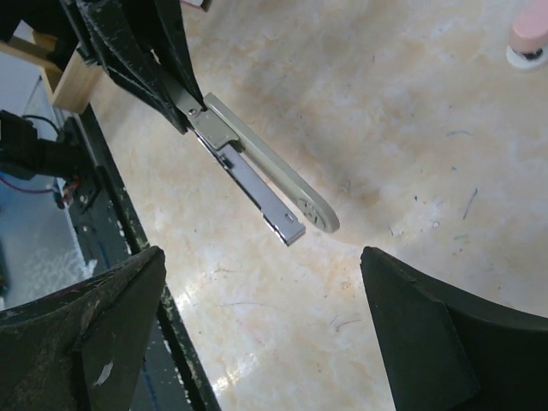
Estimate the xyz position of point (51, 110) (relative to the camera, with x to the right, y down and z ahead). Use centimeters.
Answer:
(-47.3, -21.0, 70.7)

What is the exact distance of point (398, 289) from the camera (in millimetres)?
109

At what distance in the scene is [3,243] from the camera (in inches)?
31.00

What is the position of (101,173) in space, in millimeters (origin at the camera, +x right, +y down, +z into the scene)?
(-292, -59, 565)

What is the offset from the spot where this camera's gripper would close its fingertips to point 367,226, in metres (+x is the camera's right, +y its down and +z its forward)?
(0.086, -0.004, 0.144)

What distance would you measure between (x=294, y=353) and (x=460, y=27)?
0.317 meters

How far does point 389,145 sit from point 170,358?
1.189ft

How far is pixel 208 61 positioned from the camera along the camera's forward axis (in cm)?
43.2

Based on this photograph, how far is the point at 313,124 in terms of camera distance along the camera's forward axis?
1.091 ft

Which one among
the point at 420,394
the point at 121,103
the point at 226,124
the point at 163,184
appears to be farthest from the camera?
the point at 121,103

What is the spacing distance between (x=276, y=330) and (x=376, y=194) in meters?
0.167

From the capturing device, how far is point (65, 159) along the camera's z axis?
1.888ft

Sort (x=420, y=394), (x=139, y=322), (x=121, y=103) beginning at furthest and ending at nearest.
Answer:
(x=121, y=103) → (x=139, y=322) → (x=420, y=394)

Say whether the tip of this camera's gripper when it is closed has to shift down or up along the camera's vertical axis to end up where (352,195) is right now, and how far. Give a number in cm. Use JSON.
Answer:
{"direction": "up", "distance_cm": 3.2}

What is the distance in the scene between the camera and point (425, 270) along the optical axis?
0.861 feet

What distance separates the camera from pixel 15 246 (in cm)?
74.2

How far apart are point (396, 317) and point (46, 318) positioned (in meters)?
0.099

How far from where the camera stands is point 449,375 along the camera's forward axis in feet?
0.260

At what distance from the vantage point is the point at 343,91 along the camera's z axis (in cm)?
31.7

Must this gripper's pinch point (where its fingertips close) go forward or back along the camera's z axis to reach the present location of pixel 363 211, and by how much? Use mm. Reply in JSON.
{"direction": "forward", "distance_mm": 147}

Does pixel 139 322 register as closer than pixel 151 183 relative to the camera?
Yes

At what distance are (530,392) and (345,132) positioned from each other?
274 millimetres

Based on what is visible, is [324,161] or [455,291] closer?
[455,291]

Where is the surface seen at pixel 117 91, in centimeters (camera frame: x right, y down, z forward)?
(-26.3, -19.7, 56.0)

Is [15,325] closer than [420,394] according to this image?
Yes

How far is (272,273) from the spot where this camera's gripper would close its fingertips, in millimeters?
203

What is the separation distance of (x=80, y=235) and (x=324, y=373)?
47.8cm
